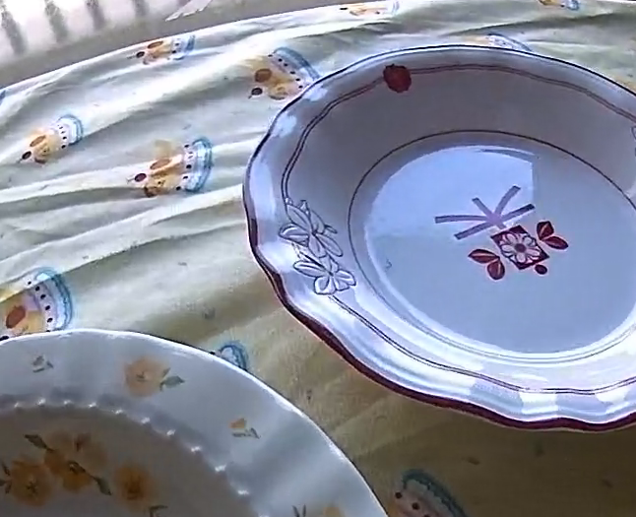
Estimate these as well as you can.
(1) Work out how far point (187, 379) is from the camera's viewpoint. Give it in cm. Round it.
Solution: 15 centimetres
(2) which of point (314, 444) and point (46, 163) does the camera see from farther away
Solution: point (46, 163)
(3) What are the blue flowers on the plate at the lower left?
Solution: They're yellow-orange, not blue.
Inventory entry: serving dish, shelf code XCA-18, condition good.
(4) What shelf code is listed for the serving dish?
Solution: XCA-18
(5) Can you see whether the red-rimmed plate @ (506, 242) or point (181, 452) is farther from the camera?
Solution: the red-rimmed plate @ (506, 242)
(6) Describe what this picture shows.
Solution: Two decorated dishes, one with a dark red rim and one with yellow-orange flowers, sit on a wrinkled patterned cloth.
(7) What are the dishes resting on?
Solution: The dishes are resting on a patterned cloth.
